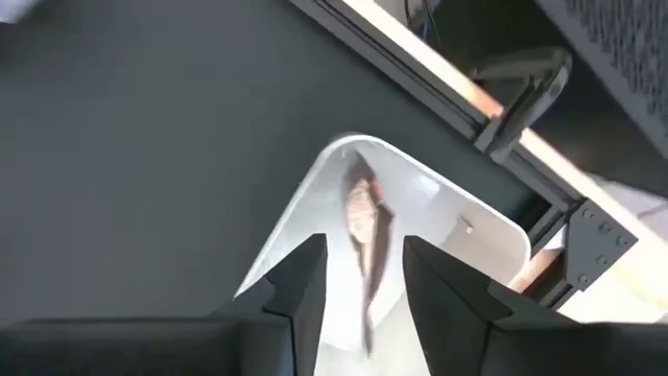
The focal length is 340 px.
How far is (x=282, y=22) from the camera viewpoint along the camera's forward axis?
0.230m

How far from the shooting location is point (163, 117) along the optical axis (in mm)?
247

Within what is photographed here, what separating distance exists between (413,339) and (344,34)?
219 millimetres

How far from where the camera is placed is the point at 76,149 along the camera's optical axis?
0.828ft

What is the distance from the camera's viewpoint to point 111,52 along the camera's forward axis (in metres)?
0.232

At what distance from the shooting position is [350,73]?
24.1 centimetres

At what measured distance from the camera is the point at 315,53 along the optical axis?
23.6cm

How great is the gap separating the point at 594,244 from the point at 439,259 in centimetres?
25.8

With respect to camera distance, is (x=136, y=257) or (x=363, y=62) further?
(x=136, y=257)

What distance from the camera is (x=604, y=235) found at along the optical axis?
0.264m

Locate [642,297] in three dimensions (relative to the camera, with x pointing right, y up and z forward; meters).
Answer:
(0.287, -0.101, 0.313)

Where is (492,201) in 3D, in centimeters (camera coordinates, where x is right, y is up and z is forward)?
(12.7, -1.0, 27.3)

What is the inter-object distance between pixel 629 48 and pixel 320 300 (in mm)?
661

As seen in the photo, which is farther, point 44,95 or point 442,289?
point 44,95

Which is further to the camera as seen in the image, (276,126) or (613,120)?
(613,120)

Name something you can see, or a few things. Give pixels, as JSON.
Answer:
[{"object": "brown spice packet", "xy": [365, 224]}]

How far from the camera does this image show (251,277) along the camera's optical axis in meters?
0.284

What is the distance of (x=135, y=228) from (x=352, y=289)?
18.6cm
